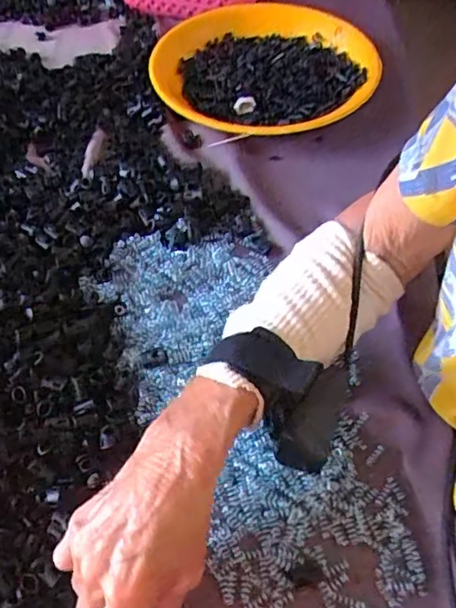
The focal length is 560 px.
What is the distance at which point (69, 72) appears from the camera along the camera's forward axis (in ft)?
2.149

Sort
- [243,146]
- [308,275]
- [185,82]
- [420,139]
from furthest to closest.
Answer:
[185,82]
[243,146]
[308,275]
[420,139]

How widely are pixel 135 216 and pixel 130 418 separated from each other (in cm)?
20.8

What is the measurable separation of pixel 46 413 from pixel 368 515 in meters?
0.235

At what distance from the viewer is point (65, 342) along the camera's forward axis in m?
0.415

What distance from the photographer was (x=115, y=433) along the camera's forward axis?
15.47 inches

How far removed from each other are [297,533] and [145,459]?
127mm

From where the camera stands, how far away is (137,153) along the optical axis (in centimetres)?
58.8

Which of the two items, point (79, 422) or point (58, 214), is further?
point (58, 214)

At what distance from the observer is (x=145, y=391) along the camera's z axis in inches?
16.30

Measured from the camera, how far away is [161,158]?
22.95 inches

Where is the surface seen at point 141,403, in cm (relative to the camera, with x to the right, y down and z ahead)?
(-6.5, 7.5, 41.0)

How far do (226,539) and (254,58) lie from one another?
1.741 ft

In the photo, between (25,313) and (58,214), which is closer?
(25,313)

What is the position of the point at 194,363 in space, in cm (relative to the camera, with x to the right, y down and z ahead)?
(-2.6, 4.6, 42.3)

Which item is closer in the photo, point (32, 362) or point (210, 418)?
point (210, 418)

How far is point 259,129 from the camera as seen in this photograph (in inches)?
22.54

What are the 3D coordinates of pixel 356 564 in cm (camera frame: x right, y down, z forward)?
(8.3, 16.8, 35.3)

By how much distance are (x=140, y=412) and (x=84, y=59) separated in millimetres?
467

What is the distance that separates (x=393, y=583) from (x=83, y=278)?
1.088ft

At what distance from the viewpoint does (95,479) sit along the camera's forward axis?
37.3cm

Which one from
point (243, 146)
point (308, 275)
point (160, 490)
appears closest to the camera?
point (160, 490)

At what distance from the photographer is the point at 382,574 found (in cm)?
34.9
